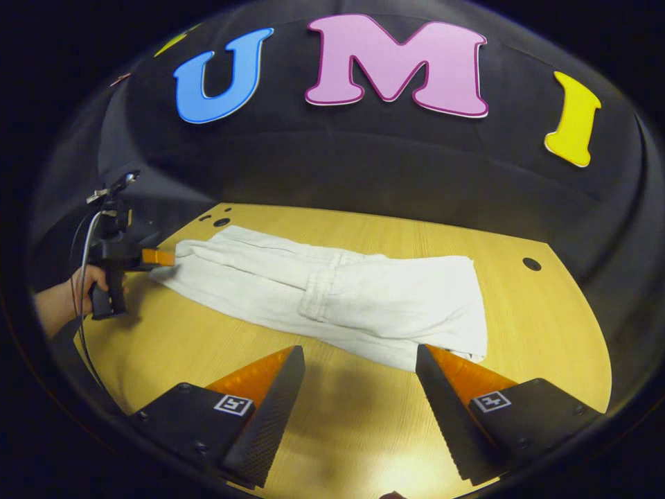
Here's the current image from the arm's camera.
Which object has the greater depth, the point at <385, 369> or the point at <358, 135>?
the point at <358, 135>

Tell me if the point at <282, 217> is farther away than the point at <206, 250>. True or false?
true

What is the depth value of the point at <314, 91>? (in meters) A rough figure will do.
0.35 m

